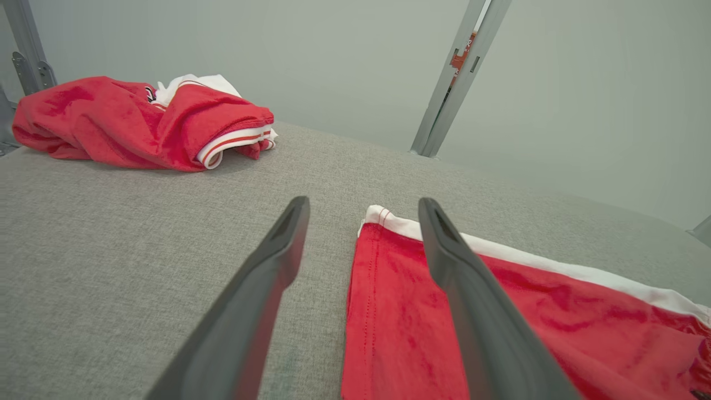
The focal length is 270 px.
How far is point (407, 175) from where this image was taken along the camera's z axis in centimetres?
34.8

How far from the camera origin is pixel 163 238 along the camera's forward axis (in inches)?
7.69

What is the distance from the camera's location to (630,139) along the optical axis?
2.226 ft

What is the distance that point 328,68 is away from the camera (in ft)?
2.06

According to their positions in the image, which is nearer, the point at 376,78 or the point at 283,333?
the point at 283,333

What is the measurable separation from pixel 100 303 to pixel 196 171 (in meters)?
0.14

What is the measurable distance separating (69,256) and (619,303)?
1.310 feet

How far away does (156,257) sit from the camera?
18.3 centimetres

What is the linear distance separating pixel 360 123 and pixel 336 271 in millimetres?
546

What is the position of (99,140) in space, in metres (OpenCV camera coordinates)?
(-0.223, -0.043, 0.227)

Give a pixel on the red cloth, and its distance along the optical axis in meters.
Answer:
[555,311], 0.197 meters

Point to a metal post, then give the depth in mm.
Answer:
(455, 78), 630 mm

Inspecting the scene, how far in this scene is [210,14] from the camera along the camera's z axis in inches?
22.54

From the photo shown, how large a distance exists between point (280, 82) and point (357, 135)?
0.23m

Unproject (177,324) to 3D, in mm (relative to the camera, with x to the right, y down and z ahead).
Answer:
(-105, 79, 156)

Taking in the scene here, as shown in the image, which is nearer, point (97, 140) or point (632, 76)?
point (97, 140)

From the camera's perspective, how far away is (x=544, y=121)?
668mm

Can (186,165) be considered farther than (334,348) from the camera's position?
Yes

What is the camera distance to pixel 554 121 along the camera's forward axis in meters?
0.67
